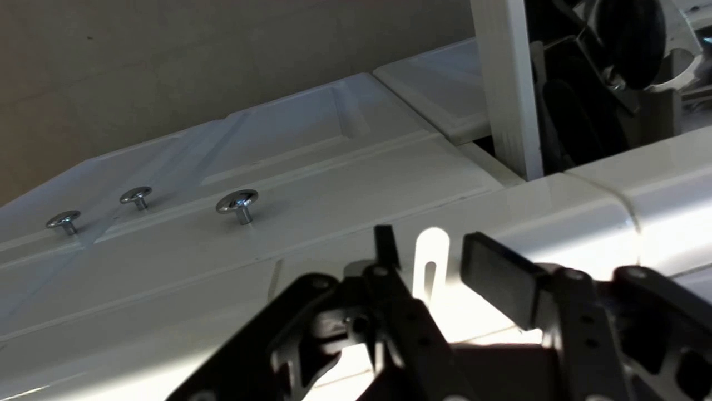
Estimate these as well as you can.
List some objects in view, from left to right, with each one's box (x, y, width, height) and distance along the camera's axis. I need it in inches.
white cabinet door: [0, 75, 502, 264]; 14.5 in
white cabinet drawer: [3, 135, 498, 199]; 11.5 in
silver cabinet knob: [46, 210, 35, 26]; 15.9 in
silver cabinet knob: [120, 187, 32, 23]; 16.0 in
silver cabinet knob: [216, 189, 42, 36]; 11.2 in
white cabinet door: [373, 38, 118, 107]; 20.7 in

